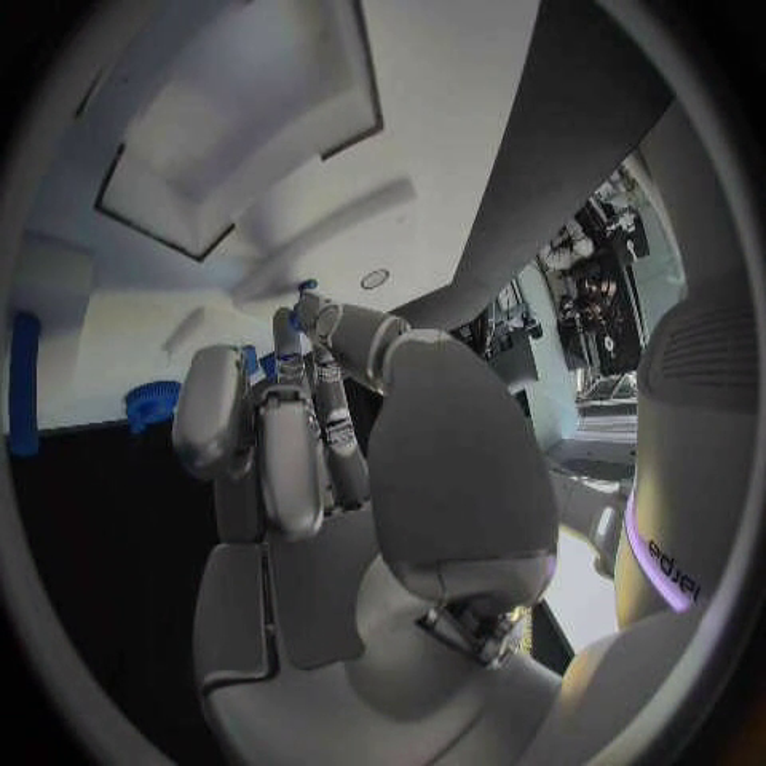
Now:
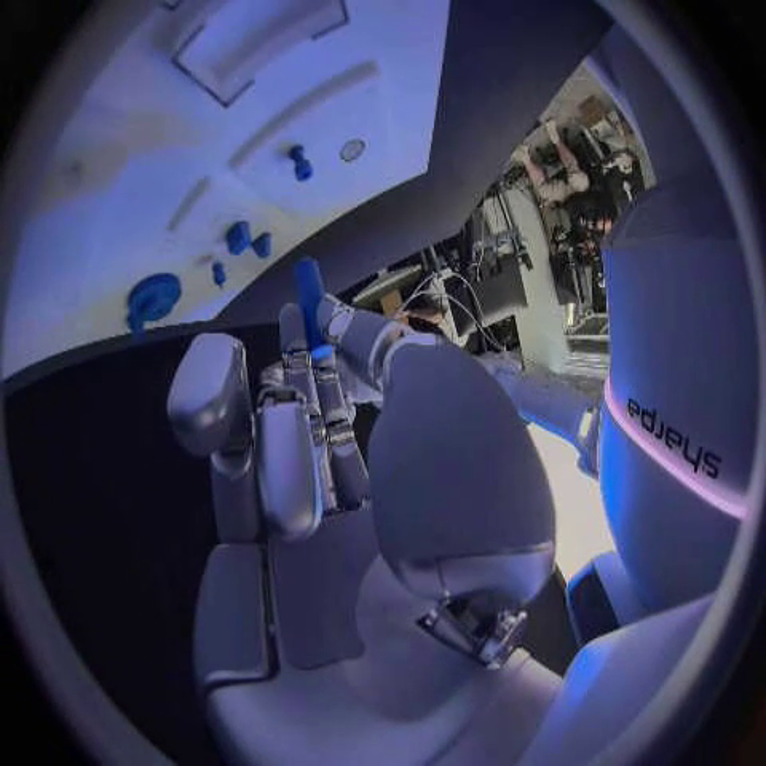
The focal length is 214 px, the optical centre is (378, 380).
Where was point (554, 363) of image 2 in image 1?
[566, 430]
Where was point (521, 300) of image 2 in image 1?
[531, 375]
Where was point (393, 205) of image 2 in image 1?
[413, 312]
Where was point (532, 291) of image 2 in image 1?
[542, 363]
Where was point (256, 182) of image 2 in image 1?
[261, 313]
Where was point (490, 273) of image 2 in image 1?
[501, 348]
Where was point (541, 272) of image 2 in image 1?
[550, 340]
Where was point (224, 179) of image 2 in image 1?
[221, 309]
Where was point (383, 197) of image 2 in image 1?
[404, 308]
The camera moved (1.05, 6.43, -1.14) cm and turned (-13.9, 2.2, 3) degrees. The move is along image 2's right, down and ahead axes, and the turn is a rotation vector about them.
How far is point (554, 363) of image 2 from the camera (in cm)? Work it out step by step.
Match in image 1: (566, 430)
Lens distortion: too large to triangulate
Depth: about 268.5 cm
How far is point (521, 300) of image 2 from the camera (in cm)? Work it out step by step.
Match in image 1: (531, 375)
Lens distortion: too large to triangulate
Depth: about 135.3 cm
